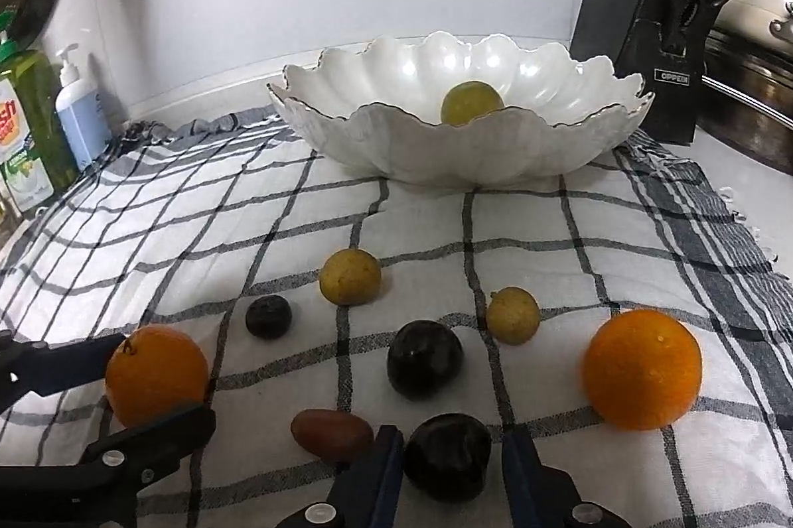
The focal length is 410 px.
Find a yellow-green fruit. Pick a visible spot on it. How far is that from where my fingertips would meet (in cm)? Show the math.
Where the fingertips would meet: at (456, 438), depth: about 12.9 cm
Yellow-green fruit: at (511, 310), depth: about 15.7 cm
Forward = object depth - fingertip depth = 15.7 - 12.9 = 2.8 cm
Right of the fingertips: about 2.1 cm
Down from the fingertips: about -4.2 cm
Distance = sqrt(forward^2 + right^2 + down^2) = sqrt(2.8^2 + 2.1^2 + (-4.2)^2) = 5.5 cm
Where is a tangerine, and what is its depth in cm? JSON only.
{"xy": [640, 361], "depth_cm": 12.2}
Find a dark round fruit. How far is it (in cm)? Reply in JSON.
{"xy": [448, 451], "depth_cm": 11.5}
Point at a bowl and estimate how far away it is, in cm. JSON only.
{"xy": [367, 110], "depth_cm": 17.1}
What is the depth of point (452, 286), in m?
0.187
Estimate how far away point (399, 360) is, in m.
0.140
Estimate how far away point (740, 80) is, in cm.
29.0
